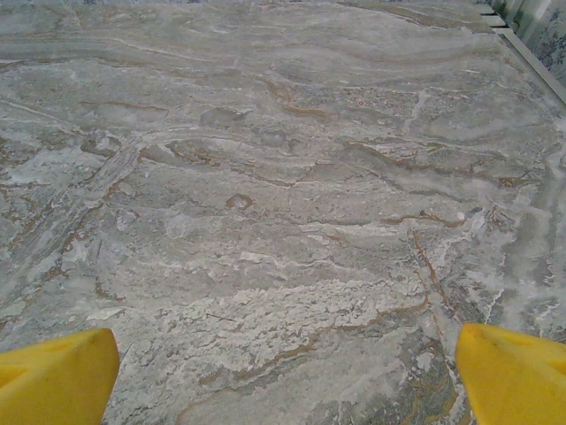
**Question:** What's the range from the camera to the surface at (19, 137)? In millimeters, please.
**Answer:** 227 mm.

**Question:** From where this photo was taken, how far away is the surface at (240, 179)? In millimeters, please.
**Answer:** 207 mm.

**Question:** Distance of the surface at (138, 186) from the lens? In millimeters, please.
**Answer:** 203 mm.

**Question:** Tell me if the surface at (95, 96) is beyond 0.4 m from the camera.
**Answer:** Nope.

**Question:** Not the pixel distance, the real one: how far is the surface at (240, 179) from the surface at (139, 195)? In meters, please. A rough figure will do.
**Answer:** 0.06 m.

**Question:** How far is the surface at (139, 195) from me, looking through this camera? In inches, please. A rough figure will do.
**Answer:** 8 in.

